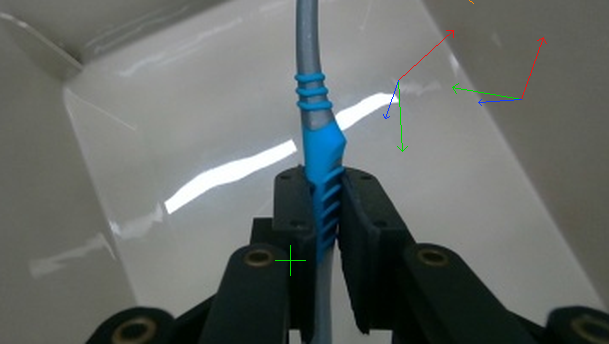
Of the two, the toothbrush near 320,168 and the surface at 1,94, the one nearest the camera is the toothbrush near 320,168.
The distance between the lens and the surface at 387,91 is 7 inches.
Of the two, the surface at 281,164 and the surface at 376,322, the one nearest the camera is the surface at 376,322.
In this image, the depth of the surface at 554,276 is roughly 6 inches.
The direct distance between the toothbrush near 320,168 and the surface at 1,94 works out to 5 inches.
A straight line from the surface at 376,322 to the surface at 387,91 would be 5 inches long.
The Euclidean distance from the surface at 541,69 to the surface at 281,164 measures 4 inches.
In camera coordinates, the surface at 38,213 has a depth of 5 inches.
